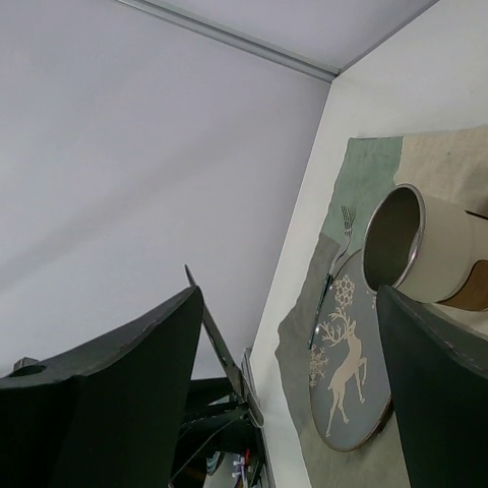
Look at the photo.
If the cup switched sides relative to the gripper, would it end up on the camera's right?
No
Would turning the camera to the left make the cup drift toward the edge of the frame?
Yes
